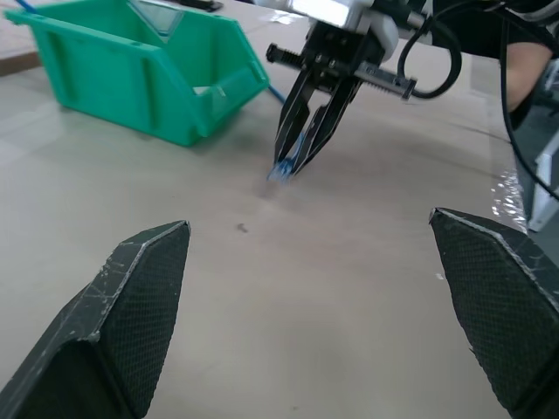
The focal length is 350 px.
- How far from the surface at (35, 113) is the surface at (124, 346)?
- 13.4 inches
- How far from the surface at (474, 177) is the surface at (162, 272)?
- 11.4 inches
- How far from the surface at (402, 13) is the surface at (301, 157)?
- 4.4 inches
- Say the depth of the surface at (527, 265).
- 2.5 inches
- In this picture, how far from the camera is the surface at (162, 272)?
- 3.1 inches
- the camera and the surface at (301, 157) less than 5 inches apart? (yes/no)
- No
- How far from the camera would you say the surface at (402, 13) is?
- 8.7 inches
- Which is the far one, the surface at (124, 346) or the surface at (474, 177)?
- The surface at (474, 177)
